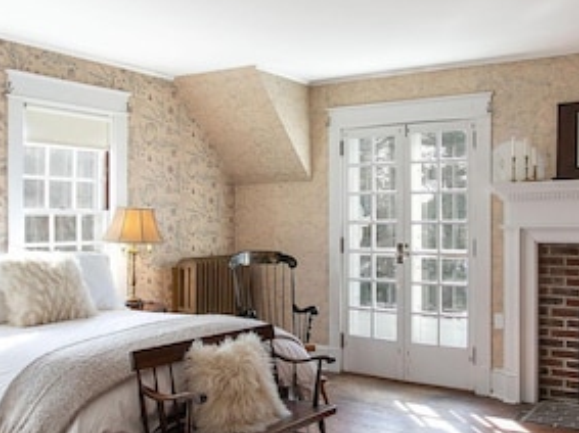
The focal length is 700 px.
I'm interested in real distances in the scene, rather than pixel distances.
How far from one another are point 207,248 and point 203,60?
5.77 ft

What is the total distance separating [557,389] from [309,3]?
3194 millimetres

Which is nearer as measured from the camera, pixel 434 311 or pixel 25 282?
pixel 25 282

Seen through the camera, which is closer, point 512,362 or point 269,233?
point 512,362

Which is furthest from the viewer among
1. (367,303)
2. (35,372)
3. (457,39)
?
(367,303)

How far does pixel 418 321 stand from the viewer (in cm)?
561

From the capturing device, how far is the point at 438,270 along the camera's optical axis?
5497 millimetres

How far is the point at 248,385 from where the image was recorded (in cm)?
293

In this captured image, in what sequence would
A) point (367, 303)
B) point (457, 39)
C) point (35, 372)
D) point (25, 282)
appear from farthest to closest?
point (367, 303) → point (457, 39) → point (25, 282) → point (35, 372)

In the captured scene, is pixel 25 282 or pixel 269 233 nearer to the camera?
pixel 25 282

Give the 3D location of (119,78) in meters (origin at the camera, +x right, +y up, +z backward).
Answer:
(-1.31, 1.06, -5.52)

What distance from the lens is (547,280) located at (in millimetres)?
5028

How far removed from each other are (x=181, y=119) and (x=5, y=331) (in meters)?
2.94

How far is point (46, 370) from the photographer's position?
283cm

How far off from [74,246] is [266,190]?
192 centimetres

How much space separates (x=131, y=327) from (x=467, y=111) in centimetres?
313

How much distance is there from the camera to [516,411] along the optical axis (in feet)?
15.4

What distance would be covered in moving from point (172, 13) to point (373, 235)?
255 centimetres

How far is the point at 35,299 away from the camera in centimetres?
379

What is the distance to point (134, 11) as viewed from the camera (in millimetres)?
4165

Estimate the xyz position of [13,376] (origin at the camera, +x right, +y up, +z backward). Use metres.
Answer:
(-1.15, -0.67, -2.89)

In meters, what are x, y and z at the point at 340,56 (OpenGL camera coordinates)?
(0.38, 1.16, -5.18)

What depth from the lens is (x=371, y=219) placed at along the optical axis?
231 inches
